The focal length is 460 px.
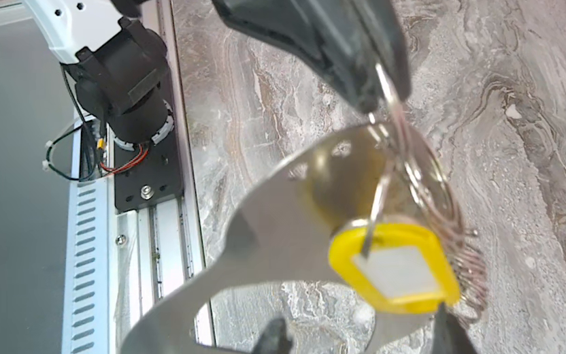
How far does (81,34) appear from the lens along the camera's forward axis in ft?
1.439

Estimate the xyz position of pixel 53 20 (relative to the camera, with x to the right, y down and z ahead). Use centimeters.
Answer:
(-19.8, -13.1, 42.4)

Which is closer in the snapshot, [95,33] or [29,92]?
[95,33]

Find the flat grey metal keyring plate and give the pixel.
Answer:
(281, 239)

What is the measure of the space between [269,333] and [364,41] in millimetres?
55

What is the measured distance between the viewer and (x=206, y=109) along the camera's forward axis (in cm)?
60.1

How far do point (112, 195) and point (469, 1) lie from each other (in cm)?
54.1

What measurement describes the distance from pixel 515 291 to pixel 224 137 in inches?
14.01

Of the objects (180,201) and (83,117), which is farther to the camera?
(83,117)

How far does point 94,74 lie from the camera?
0.456 meters

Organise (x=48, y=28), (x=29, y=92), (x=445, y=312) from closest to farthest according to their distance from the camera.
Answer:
(x=445, y=312)
(x=48, y=28)
(x=29, y=92)

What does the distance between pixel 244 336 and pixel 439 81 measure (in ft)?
1.171

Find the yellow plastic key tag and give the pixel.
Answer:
(398, 265)

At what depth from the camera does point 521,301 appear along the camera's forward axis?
0.437 meters

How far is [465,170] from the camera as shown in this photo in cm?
50.6

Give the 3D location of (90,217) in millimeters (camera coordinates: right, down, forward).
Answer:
(-199, 34, 548)

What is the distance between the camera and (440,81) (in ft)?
1.871

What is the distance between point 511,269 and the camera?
450mm

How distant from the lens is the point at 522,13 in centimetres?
60.9
